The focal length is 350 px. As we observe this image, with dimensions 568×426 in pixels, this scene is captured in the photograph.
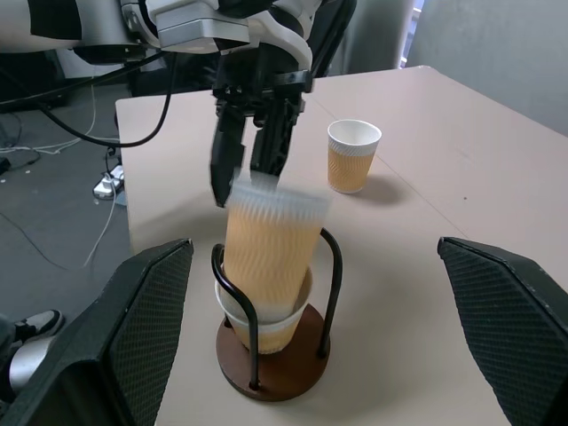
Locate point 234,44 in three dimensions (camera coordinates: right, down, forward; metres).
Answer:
(-0.028, -0.107, 0.220)

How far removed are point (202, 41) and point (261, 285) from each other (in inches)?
6.04

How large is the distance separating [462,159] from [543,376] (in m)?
0.592

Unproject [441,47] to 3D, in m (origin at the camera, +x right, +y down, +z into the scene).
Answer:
(0.466, -0.483, 1.008)

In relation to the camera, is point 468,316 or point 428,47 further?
point 428,47

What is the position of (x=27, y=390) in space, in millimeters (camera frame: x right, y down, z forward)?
(-38, 27, 53)

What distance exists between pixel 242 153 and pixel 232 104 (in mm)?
37

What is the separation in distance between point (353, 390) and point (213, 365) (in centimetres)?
12.0

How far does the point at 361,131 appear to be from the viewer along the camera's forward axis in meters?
0.488

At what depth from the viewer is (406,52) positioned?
1165 mm

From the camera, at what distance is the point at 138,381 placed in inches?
2.57

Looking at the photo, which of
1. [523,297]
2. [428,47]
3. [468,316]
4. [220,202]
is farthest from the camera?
[428,47]

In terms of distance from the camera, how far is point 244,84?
0.245 meters

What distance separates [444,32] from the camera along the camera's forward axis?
99.5cm

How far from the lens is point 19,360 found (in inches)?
15.79

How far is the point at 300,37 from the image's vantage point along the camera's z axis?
9.58 inches

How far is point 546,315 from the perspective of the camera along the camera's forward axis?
63mm

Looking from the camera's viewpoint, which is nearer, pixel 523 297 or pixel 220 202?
pixel 523 297

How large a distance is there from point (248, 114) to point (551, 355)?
24.6 centimetres

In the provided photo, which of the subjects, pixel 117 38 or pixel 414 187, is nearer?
pixel 117 38

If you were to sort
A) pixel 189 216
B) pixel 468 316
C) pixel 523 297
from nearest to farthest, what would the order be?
pixel 523 297 < pixel 468 316 < pixel 189 216

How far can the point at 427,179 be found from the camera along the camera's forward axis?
1.744ft

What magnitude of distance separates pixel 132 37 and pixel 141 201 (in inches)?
8.68
